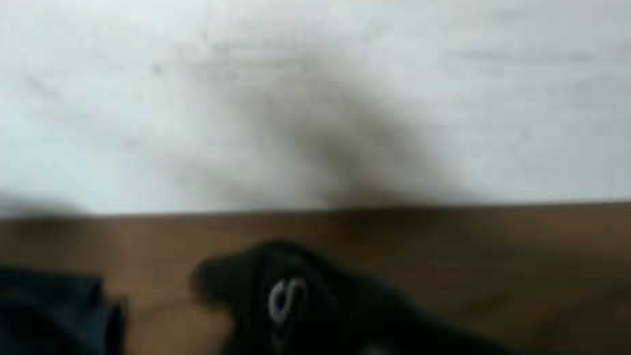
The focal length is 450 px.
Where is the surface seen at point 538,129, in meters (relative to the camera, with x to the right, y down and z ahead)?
(0.129, -0.028, 0.262)

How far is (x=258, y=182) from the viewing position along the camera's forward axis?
0.302m

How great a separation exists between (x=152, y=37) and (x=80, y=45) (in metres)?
0.037

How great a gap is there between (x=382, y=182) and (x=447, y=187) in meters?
0.046

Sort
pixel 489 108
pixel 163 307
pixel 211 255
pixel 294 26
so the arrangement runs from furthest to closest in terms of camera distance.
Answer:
pixel 211 255, pixel 163 307, pixel 489 108, pixel 294 26

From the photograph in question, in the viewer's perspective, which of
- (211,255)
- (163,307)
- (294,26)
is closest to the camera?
(294,26)

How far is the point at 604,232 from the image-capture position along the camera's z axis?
0.323 metres

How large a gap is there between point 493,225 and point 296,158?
0.155m

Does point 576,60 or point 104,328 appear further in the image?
point 104,328

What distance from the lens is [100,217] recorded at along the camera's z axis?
33.4 cm

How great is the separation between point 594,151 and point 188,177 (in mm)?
259

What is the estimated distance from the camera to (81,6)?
191mm

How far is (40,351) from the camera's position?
0.246m

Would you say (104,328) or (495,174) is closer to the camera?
(104,328)

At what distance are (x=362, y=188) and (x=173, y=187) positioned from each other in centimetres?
13.0

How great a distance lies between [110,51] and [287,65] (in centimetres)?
8.6

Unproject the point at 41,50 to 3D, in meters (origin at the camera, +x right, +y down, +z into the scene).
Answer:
(-0.133, -0.062, 0.209)

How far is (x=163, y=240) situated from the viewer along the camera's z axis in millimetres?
323

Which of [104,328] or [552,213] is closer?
[104,328]

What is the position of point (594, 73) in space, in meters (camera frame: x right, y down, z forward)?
(0.140, -0.052, 0.228)

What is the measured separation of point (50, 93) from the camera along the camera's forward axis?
0.232m

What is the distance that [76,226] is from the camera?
32.9 cm

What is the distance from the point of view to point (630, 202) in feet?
1.093
